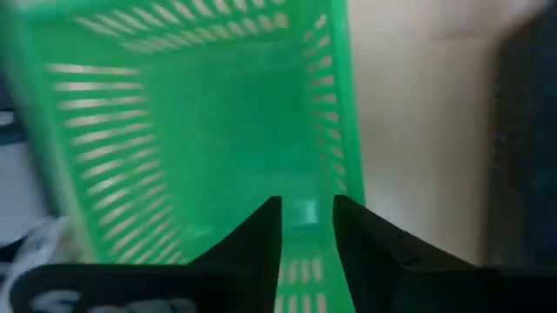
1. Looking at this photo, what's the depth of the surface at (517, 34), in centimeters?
12.5
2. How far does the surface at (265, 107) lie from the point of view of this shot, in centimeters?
15.4
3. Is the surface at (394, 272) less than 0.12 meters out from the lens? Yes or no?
yes
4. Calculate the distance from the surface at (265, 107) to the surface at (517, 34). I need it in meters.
0.121
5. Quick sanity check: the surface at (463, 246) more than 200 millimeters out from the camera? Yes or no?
no
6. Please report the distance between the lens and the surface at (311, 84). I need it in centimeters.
14.4
